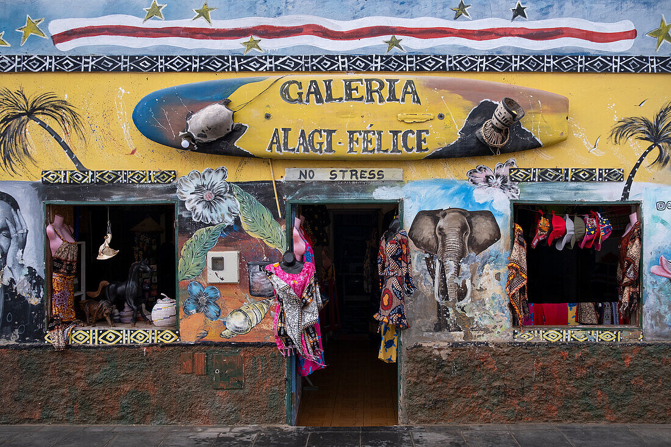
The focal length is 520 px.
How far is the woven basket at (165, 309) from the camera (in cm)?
543.8
